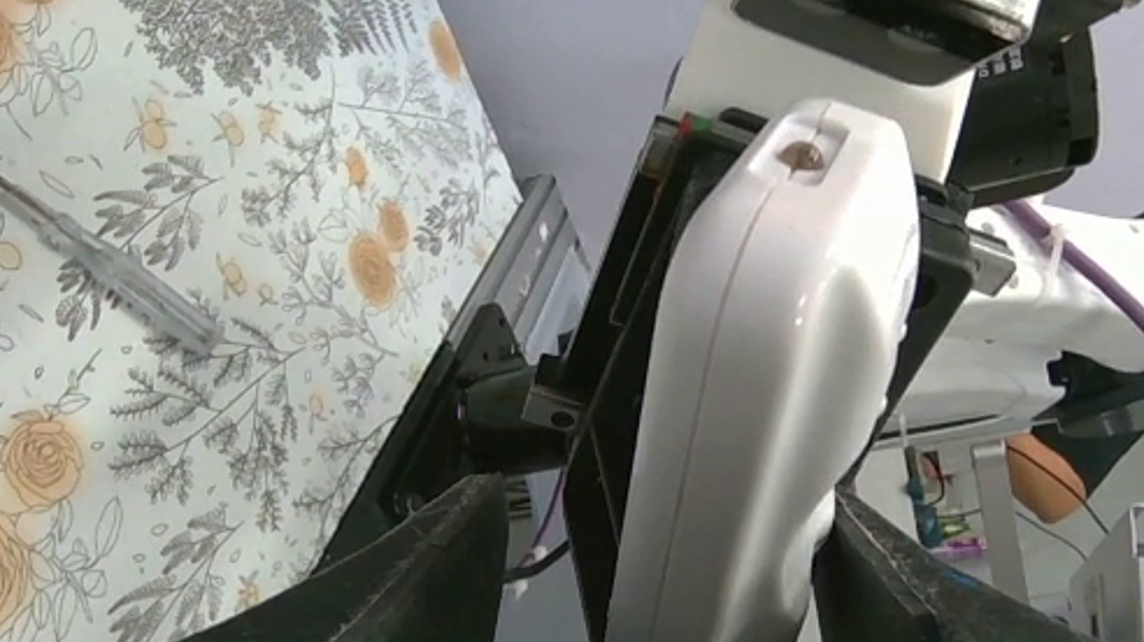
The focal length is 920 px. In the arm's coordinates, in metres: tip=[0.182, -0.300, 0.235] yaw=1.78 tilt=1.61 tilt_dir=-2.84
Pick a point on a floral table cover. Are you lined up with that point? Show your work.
Floral table cover: at (231, 89)
Where the gripper would land, going straight down: left of the image
Offset right in the image ~ 0.000 m
Offset up in the image ~ 0.282 m
Image right, in the arm's axes = (cos(yaw), sin(yaw)) = (cos(1.78), sin(1.78)) = (-0.208, 0.978)
Image up, in the arm's axes = (-sin(yaw), cos(yaw)) = (-0.978, -0.208)
Move = offset right * image right + offset up * image up = 0.000 * (-0.208, 0.978) + 0.282 * (-0.978, -0.208) = (-0.276, -0.059) m
New position = tip + move = (0.182, -0.300) + (-0.276, -0.059) = (-0.094, -0.359) m
Distance to move = sqrt((-0.276)**2 + (-0.059)**2) = 0.282 m
Lined up (within 0.02 m)? 0.282 >= 0.02, so no
